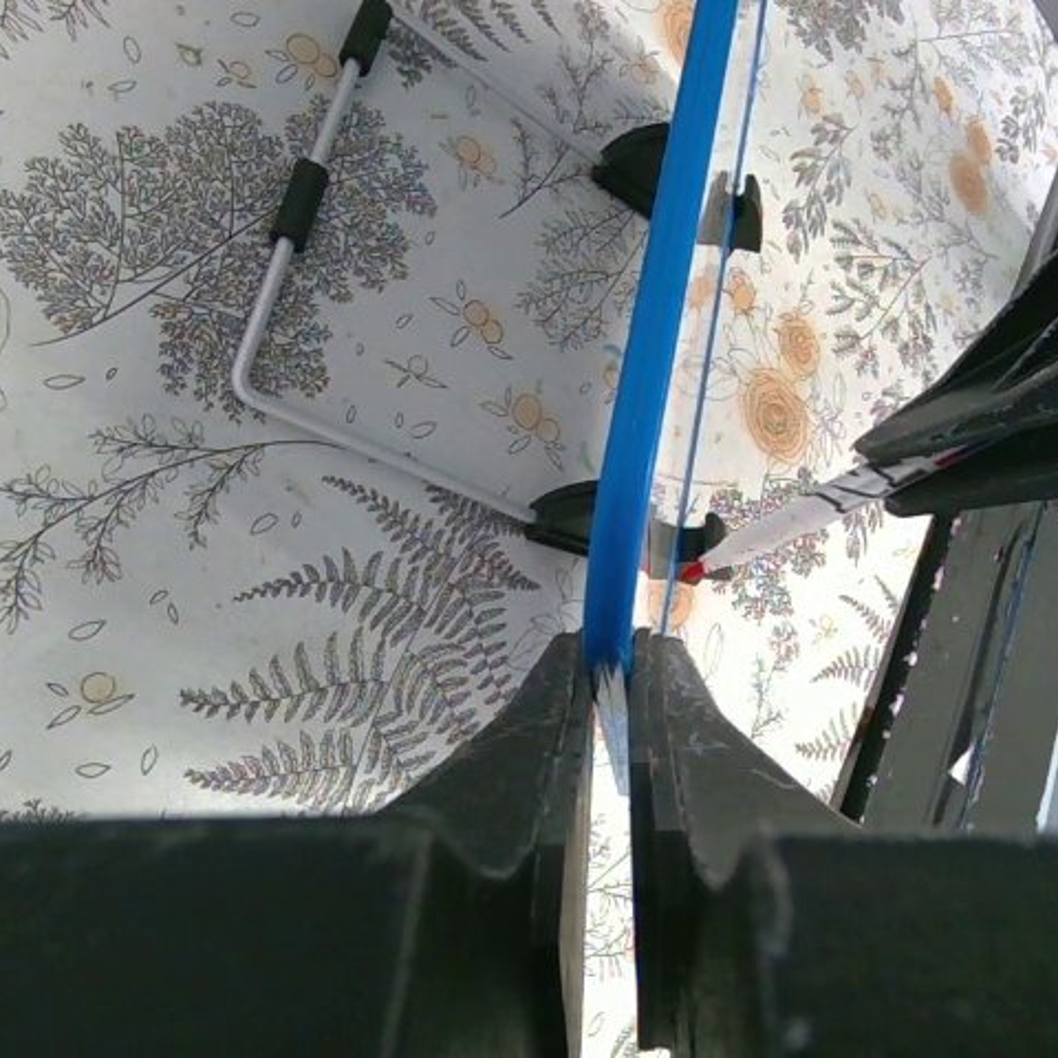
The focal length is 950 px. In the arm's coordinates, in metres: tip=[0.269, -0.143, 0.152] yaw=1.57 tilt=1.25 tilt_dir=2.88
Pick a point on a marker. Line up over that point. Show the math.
Marker: at (869, 483)
Where the gripper would land: (307, 725)
Offset right in the image ≈ 0.098 m
Offset up in the image ≈ 0.059 m
Image right, in the arm's axes = (cos(yaw), sin(yaw)) = (cos(1.57), sin(1.57)) = (0.001, 1.000)
Image up, in the arm's axes = (-sin(yaw), cos(yaw)) = (-1.000, 0.001)
Move = offset right * image right + offset up * image up = 0.098 * (0.001, 1.000) + 0.059 * (-1.000, 0.001) = (-0.059, 0.098) m
New position = tip + move = (0.269, -0.143) + (-0.059, 0.098) = (0.210, -0.045) m
Distance to move = sqrt((-0.059)^2 + 0.098^2) = 0.114 m
Lined up before the move (within 0.02 m)? 0.114 >= 0.02, so no
